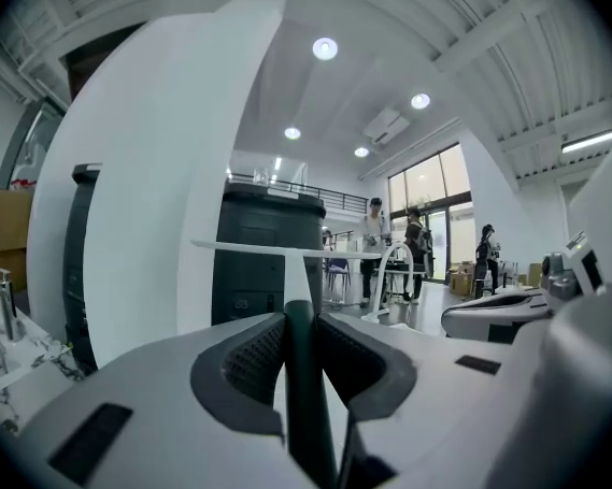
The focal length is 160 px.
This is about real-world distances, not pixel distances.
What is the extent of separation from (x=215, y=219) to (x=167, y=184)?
0.22 meters

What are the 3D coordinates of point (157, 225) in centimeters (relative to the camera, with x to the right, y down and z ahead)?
(-22.7, -2.7, 19.4)

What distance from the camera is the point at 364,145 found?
5311 millimetres

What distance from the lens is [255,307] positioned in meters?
0.62

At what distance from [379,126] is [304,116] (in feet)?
7.87

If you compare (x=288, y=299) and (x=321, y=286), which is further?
(x=321, y=286)

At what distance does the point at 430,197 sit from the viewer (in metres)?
4.74

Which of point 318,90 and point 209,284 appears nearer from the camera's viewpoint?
point 209,284

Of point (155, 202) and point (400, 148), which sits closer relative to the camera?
point (155, 202)

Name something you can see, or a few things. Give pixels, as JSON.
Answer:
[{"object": "long white blade", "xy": [266, 248]}, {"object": "squeegee", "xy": [302, 391]}]

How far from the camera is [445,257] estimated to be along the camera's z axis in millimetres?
4336

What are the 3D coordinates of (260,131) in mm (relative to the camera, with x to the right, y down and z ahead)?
(-1515, -3837, 4681)

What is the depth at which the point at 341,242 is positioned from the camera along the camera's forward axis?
6459 millimetres

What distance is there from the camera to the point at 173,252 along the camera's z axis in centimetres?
20.6

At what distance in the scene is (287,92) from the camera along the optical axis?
3451 millimetres

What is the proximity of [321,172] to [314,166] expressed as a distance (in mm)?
365

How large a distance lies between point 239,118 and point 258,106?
17.126 ft

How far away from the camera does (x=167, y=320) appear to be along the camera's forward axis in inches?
7.70
